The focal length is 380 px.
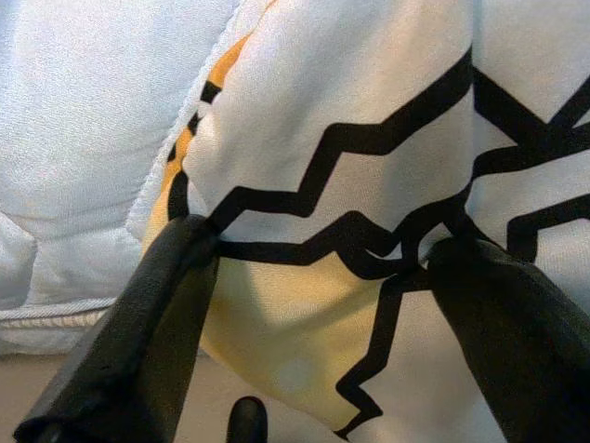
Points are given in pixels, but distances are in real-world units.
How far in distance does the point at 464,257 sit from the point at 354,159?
33 millimetres

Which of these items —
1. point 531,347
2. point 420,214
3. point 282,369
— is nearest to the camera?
point 531,347

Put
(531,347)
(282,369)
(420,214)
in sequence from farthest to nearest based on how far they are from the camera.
(282,369) > (420,214) > (531,347)

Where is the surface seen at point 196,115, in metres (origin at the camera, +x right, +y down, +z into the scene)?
(-0.024, -0.025, 0.091)

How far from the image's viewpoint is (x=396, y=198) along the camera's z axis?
0.085 m

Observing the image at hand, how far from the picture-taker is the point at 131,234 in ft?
0.375

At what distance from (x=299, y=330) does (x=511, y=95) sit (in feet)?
0.249

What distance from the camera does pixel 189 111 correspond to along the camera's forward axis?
3.96 inches

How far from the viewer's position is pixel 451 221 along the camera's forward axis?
9.0cm

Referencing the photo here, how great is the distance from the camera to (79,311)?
13.7 centimetres

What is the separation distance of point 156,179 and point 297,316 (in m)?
0.056

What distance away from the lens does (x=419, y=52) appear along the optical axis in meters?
0.071

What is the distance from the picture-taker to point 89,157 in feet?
0.337

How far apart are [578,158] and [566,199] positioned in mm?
10

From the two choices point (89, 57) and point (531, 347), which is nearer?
point (531, 347)

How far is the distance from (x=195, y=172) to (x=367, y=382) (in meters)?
0.078

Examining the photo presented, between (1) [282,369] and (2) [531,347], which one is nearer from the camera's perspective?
(2) [531,347]

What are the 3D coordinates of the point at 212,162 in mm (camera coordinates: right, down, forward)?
(-19, -14, 87)

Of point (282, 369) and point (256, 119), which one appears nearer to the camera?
point (256, 119)

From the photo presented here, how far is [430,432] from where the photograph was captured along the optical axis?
0.113 meters

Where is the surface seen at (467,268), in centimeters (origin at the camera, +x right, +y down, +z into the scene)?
(3.7, 1.0, 8.1)

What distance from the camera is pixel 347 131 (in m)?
0.079
